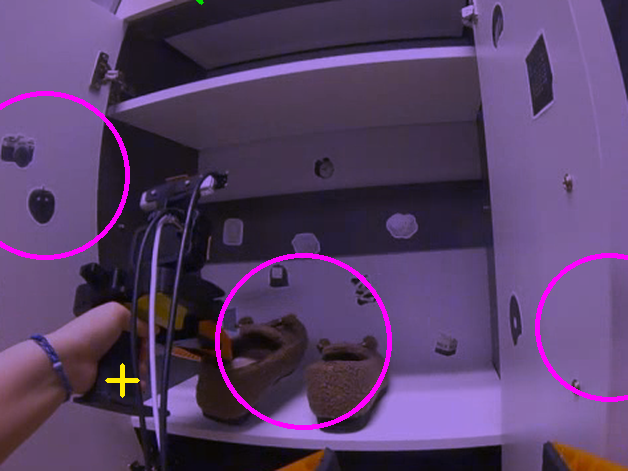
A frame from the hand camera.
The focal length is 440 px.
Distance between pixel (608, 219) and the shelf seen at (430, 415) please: approximately 16.5 inches
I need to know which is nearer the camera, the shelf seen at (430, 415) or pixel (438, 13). the shelf seen at (430, 415)
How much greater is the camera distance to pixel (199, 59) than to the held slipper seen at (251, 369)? approximately 9.5 inches
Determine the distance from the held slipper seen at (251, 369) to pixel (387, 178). approximately 16.3 inches
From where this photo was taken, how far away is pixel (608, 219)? approximately 4.6 inches
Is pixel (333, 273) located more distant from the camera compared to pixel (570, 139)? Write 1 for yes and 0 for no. 1
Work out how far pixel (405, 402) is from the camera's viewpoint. approximately 20.0 inches
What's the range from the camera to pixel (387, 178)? approximately 27.8 inches
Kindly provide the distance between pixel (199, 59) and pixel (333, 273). approximately 20.9 inches
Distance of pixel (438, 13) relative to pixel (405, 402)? approximately 26.5 inches
